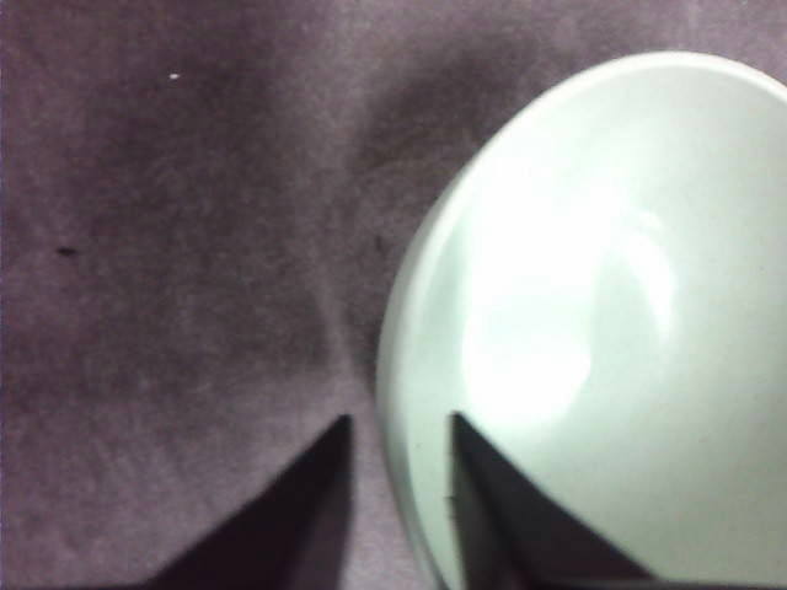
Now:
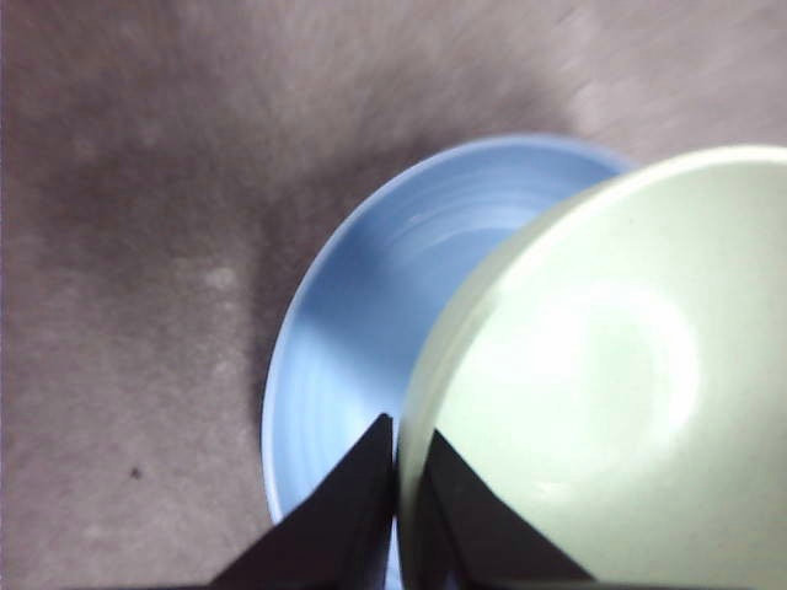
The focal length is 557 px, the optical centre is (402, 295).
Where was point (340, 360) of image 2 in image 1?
out of view
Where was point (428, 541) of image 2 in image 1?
on the gripper
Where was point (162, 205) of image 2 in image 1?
out of view
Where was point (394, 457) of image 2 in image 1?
on the gripper
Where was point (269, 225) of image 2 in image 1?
out of view
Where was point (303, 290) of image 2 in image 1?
out of view
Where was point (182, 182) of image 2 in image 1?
out of view
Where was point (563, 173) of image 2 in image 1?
out of view
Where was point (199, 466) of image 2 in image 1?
out of view
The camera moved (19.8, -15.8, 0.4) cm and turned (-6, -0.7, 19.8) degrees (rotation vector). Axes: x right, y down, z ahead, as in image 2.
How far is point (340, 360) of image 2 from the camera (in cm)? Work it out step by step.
Match in image 1: out of view, so can't triangulate
Estimated depth ≈ 20.0 cm
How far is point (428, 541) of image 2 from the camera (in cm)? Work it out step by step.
Match in image 1: it moves with the camera, so can't triangulate
Estimated depth ≈ 9.4 cm
